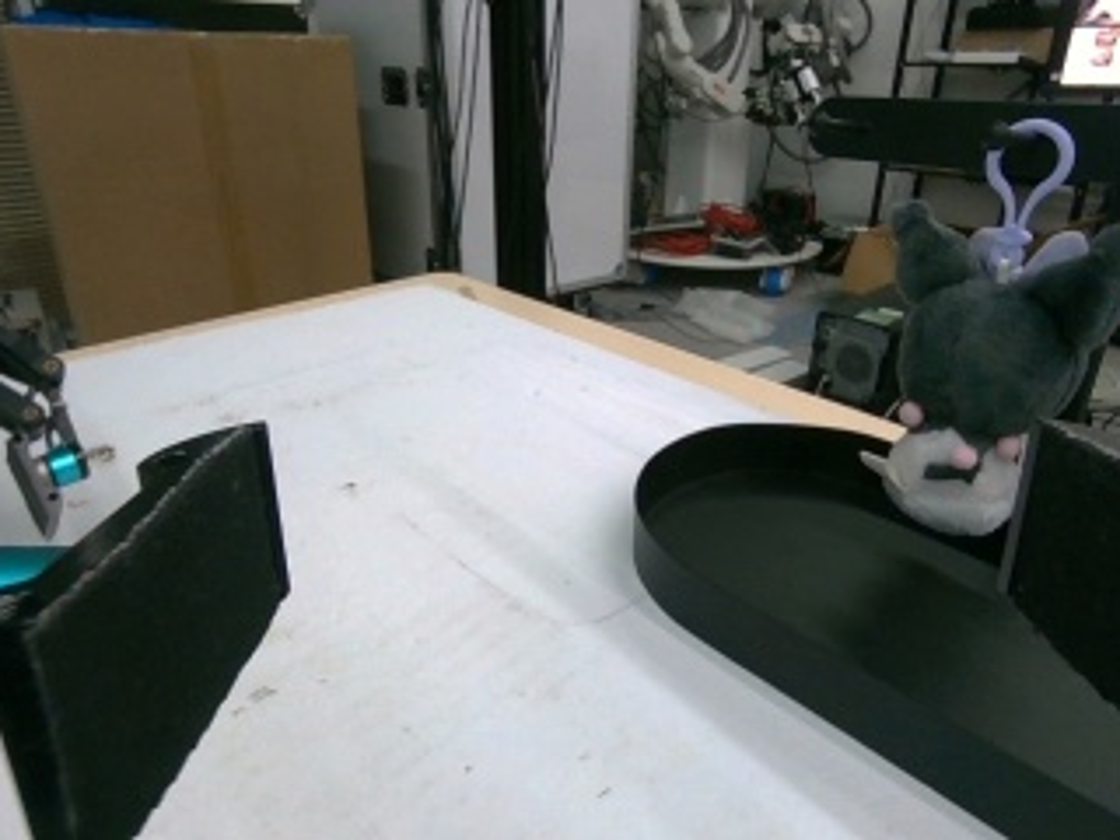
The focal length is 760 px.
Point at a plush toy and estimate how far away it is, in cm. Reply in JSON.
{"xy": [1006, 334], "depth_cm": 27.4}
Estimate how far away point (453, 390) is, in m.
0.52
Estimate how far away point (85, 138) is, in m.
1.66
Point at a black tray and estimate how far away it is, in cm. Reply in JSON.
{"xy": [852, 603], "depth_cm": 31.9}
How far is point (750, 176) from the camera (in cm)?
340.2
